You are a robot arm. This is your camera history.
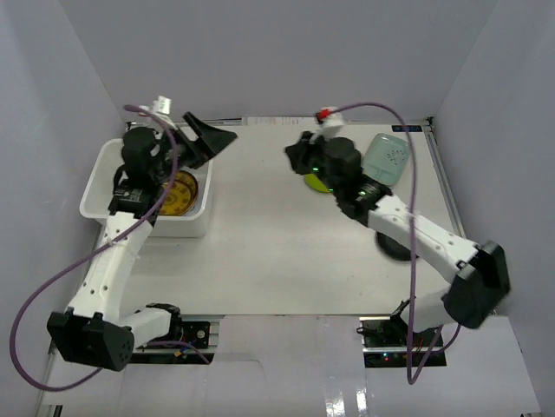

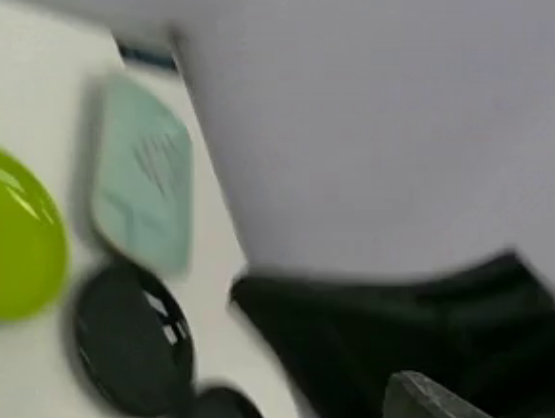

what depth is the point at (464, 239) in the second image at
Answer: 83.2 centimetres
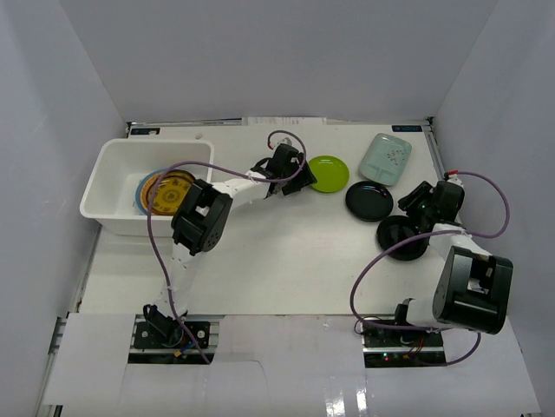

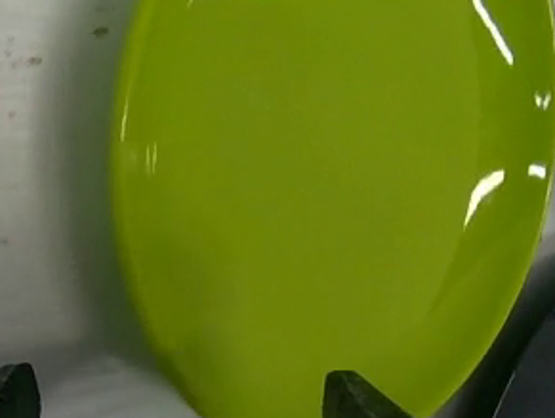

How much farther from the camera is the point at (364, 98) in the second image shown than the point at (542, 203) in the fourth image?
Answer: 65.6 centimetres
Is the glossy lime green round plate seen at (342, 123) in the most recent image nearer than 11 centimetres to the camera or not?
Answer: No
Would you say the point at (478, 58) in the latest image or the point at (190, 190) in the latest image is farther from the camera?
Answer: The point at (478, 58) in the latest image
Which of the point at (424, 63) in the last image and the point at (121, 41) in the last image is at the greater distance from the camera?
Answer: The point at (424, 63) in the last image
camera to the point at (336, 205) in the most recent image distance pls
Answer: 19.3 centimetres
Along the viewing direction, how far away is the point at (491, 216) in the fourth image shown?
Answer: 22.9 centimetres
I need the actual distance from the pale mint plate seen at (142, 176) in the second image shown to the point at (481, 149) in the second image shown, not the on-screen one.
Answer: 35.8 centimetres
